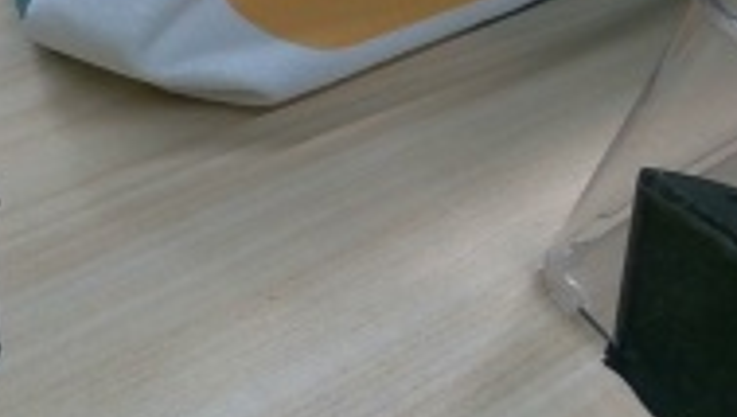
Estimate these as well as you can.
<question>Does the point at (72, 56) lie beyond 10cm of the camera? Yes or no?</question>
<answer>yes</answer>
<question>How far does the point at (481, 48) lie from the point of view of this shot, in centimetres?</question>
<answer>around 24cm</answer>
<question>Work out how far the point at (111, 286) is from the camera's viewpoint. Answer in centimetres.</question>
<answer>around 17cm</answer>
<question>camera to the point at (146, 130) distance pls
Answer in centimetres.</question>
<answer>around 20cm</answer>
<question>How far is the point at (111, 286) away from the point at (481, 48), in centimetres?</question>
<answer>around 13cm</answer>
<question>Checking: how far is the point at (60, 72) from my camera right now, in centimetres?</question>
<answer>around 21cm</answer>
<question>Can you tell me whether the point at (130, 352) or the point at (645, 231) is closer to the camera?</question>
<answer>the point at (645, 231)</answer>
